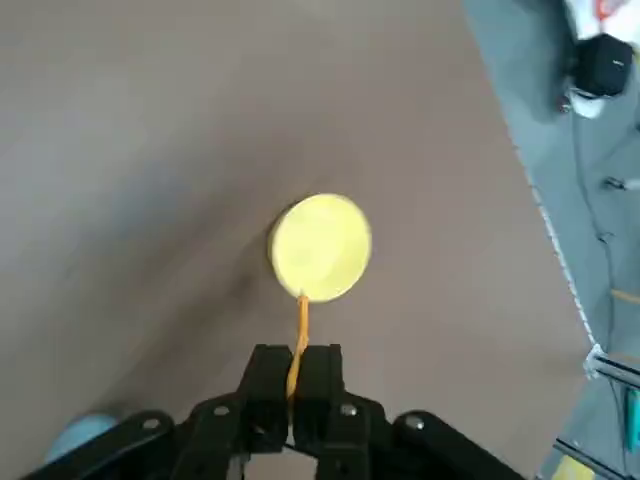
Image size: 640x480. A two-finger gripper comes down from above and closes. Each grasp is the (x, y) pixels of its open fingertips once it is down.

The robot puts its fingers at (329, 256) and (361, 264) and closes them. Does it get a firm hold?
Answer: Yes

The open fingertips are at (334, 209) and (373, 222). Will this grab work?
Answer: No

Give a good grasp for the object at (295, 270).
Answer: [[294, 302], [307, 261]]

